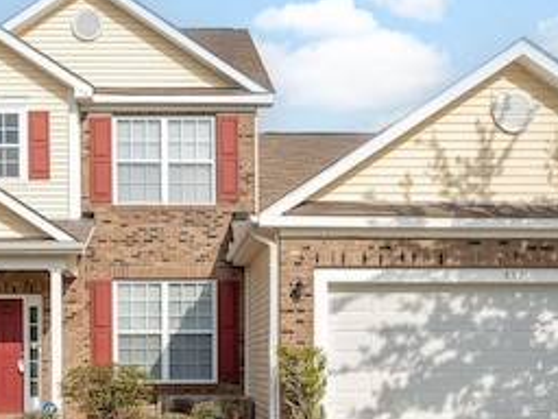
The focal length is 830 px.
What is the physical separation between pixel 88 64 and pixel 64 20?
3.45ft

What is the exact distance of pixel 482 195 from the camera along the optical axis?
13.6 m

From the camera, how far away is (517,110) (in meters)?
13.7

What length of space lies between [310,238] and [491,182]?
3086 mm

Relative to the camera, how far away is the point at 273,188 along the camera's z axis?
676 inches

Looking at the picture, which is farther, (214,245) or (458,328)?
(214,245)

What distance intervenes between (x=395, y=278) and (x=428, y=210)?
115 cm

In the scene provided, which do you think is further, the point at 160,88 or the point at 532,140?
the point at 160,88

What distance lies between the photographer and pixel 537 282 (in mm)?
13113

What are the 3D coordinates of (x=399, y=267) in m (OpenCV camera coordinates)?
(1.80, 0.89, 12.84)

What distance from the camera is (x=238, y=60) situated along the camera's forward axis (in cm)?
1768

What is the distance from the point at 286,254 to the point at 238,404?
3060mm

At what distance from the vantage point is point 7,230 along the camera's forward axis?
46.5 feet

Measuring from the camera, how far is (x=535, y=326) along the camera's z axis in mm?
13144

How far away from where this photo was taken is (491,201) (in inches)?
535

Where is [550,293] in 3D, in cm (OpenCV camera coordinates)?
(410, 132, 1323)

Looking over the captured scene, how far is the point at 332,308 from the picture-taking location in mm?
12812

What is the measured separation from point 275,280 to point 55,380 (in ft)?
14.1

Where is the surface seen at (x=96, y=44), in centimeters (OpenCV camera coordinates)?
(-366, -327, 1687)

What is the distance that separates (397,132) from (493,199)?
1857 mm

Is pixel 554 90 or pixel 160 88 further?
pixel 160 88
